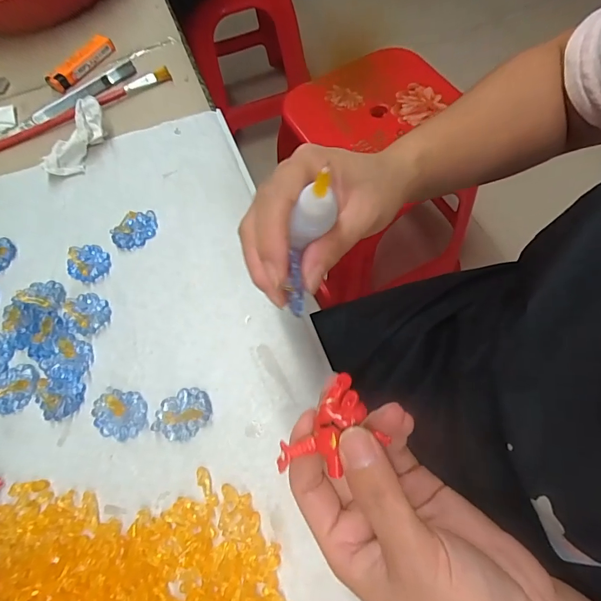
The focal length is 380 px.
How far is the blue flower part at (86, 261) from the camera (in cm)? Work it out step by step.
Edge pixels: (66, 264), (111, 264)
Physical span ≈ 3.6 cm
Span in pixels = 111 − 66 = 45 px
Distance = focal length × physical span ÷ span in pixels = 380 × 3.6 ÷ 45 = 30.4 cm
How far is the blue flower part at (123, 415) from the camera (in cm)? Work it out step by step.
Edge pixels: (91, 414), (147, 414)
Physical span ≈ 3.6 cm
Span in pixels = 147 − 91 = 56 px
Distance = focal length × physical span ÷ span in pixels = 380 × 3.6 ÷ 56 = 24.4 cm
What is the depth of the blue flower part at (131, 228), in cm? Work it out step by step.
Edge pixels: (110, 230), (157, 230)
Physical span ≈ 3.8 cm
Span in pixels = 157 − 110 = 47 px
Distance = focal length × physical span ÷ span in pixels = 380 × 3.8 ÷ 47 = 30.7 cm
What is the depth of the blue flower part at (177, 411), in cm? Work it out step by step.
Edge pixels: (155, 414), (212, 414)
Physical span ≈ 3.7 cm
Span in pixels = 212 − 155 = 57 px
Distance = focal length × physical span ÷ span in pixels = 380 × 3.7 ÷ 57 = 24.7 cm
